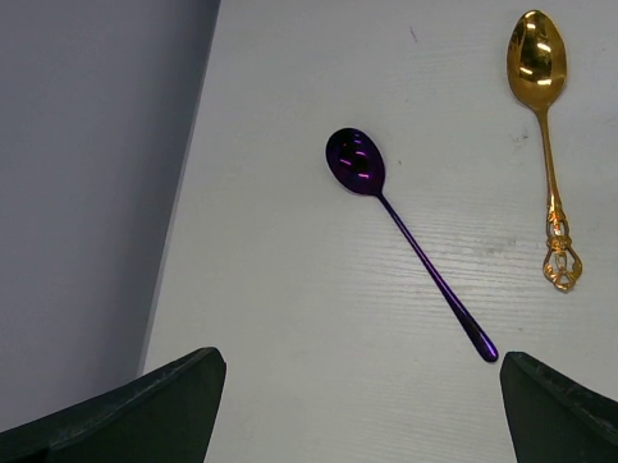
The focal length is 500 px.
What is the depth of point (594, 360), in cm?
32.5
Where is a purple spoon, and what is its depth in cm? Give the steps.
Pixel: (352, 154)
Edges: (336, 132), (488, 361)
Size in pixels = sqrt((488 - 336)^2 + (361 - 132)^2) = 275 px
Real size ≈ 20.5 cm
Depth = focal length * real size / size in pixels = 500 * 20.5 / 275 = 37.3 cm
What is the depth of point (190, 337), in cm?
40.4
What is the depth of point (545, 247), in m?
0.348
